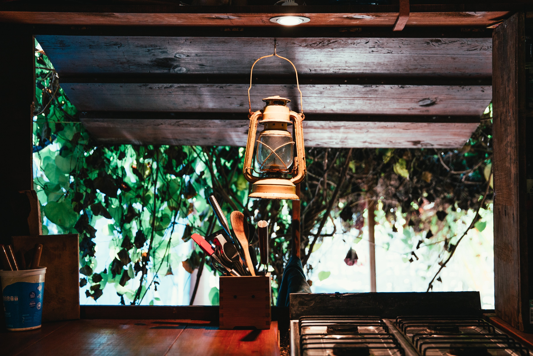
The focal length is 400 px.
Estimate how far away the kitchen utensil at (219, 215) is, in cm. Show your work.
Opposite edges: (209, 196), (230, 235)
Real size ≈ 14.9 cm
Size in pixels = √((230 − 209)² + (235 − 196)²) = 44 px
Depth = focal length × real size ÷ size in pixels = 400 × 14.9 ÷ 44 = 135.5 cm
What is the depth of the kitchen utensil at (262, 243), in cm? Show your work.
Opposite edges: (262, 220), (263, 264)
Real size ≈ 14.7 cm
Size in pixels = √((263 − 262)² + (264 − 220)²) = 44 px
Depth = focal length × real size ÷ size in pixels = 400 × 14.7 ÷ 44 = 133.6 cm
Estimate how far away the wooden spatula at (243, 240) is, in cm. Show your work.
Opposite edges: (235, 210), (252, 275)
Real size ≈ 22.8 cm
Size in pixels = √((252 − 235)² + (275 − 210)²) = 67 px
Depth = focal length × real size ÷ size in pixels = 400 × 22.8 ÷ 67 = 136.1 cm
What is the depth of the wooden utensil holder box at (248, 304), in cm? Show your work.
Opposite edges: (267, 272), (267, 328)
Real size ≈ 17.7 cm
Size in pixels = 328 − 272 = 56 px
Depth = focal length × real size ÷ size in pixels = 400 × 17.7 ÷ 56 = 126.4 cm
